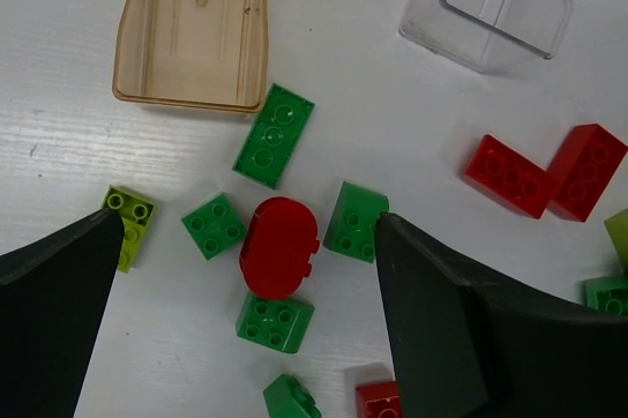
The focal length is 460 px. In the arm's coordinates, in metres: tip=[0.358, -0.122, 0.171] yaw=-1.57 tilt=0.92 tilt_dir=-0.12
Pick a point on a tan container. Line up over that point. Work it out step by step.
Tan container: at (195, 1)
Spot straight below the gripper: (217, 206)
Gap right in the image ≈ -0.015 m
Gap up in the image ≈ 0.136 m
Image right, in the arm's axes = (cos(yaw), sin(yaw)) = (cos(-1.57), sin(-1.57)) = (0.001, -1.000)
Image up, in the arm's axes = (-sin(yaw), cos(yaw)) = (1.000, 0.001)
Move = gap right × image right + gap up × image up = -0.015 × (0.001, -1.000) + 0.136 × (1.000, 0.001) = (0.136, 0.015) m
Goal = tip + move = (0.358, -0.122) + (0.136, 0.015) = (0.494, -0.107) m
Length of the move = √(0.136² + 0.015²) = 0.137 m
Lined up before the move (within 0.02 m)? 0.137 ≥ 0.02, so no
